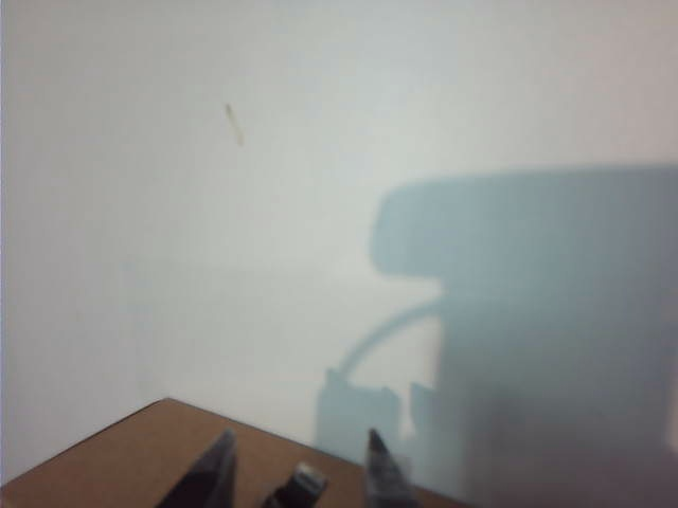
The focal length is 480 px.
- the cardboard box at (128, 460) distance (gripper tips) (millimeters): 85
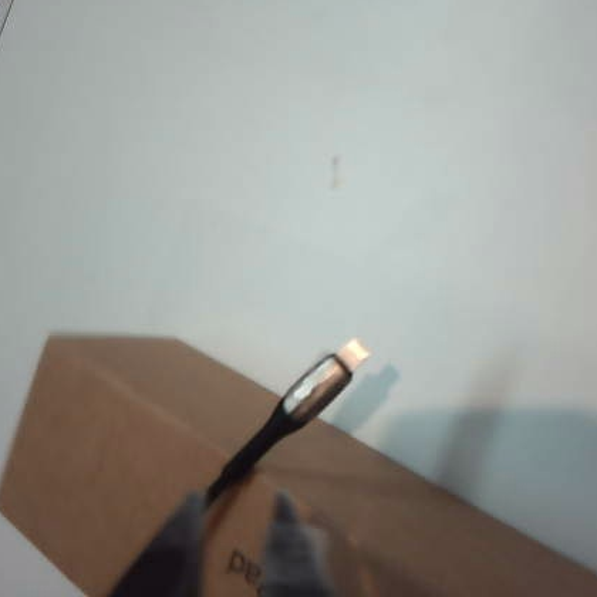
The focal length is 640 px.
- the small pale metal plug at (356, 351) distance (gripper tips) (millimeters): 91
